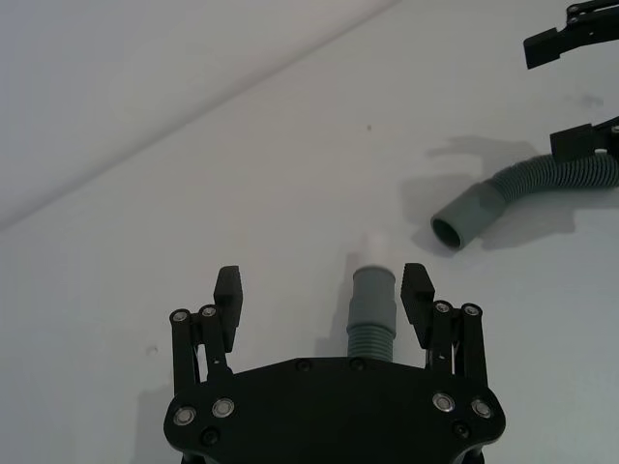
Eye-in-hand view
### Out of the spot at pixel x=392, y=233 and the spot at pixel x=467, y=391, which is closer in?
The spot at pixel x=467, y=391 is nearer.

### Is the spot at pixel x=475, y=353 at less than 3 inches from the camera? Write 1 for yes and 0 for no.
0

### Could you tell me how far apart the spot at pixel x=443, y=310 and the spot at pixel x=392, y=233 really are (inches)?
The distance is about 4.7 inches.

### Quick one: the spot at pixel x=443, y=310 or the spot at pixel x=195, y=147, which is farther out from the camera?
Probably the spot at pixel x=195, y=147.

